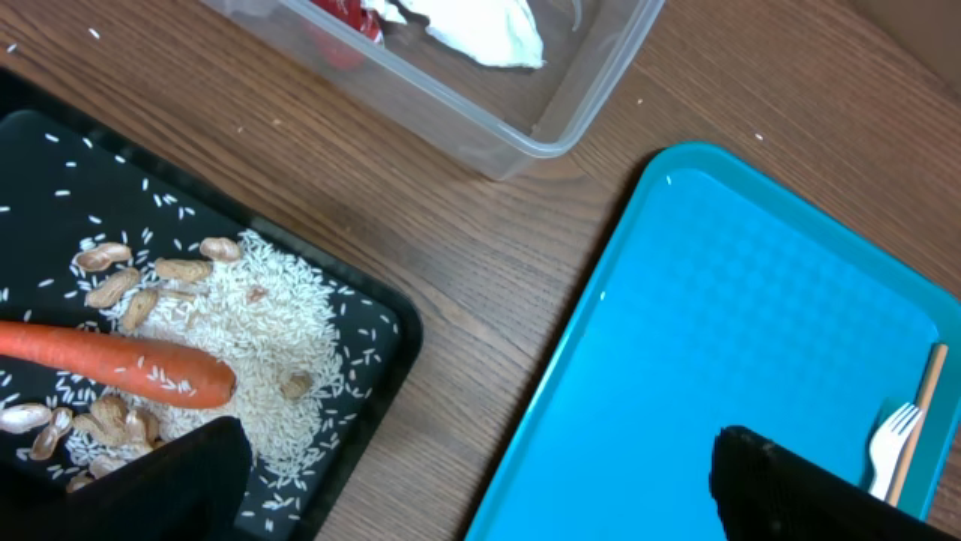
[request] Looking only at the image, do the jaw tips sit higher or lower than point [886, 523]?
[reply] higher
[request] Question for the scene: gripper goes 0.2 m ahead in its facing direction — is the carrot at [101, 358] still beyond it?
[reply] no
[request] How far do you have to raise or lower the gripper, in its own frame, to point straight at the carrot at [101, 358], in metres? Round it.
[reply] down by 0.08 m
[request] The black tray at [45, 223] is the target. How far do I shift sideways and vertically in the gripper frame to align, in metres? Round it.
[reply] left by 0.24 m; down by 0.02 m
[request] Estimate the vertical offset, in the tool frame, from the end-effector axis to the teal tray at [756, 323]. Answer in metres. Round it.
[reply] down by 0.12 m
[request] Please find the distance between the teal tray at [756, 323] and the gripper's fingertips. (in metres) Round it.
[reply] about 0.32 m
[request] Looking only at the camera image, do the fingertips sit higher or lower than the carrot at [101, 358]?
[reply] lower
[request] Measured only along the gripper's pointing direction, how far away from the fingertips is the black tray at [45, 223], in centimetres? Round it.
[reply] about 18 cm
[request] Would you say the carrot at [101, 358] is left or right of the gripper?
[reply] left
